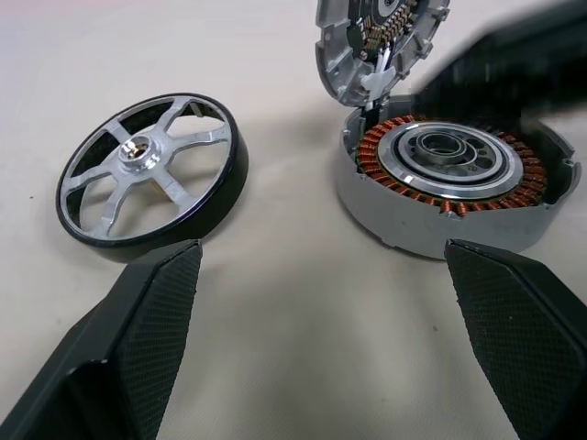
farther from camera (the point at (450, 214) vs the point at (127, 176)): point at (127, 176)
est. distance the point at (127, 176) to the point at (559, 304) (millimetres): 150
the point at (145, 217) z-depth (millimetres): 168
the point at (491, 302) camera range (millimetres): 80
